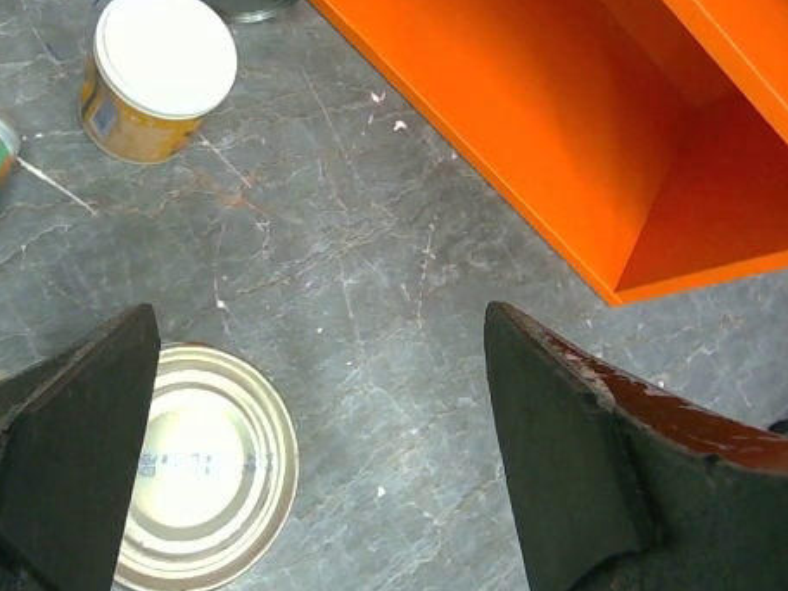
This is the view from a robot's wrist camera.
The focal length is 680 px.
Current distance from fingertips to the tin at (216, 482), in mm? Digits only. 115
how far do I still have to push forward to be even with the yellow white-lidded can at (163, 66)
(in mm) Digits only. 177
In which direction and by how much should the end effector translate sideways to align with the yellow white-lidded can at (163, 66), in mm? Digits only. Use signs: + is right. -72
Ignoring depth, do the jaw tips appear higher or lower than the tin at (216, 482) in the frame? higher
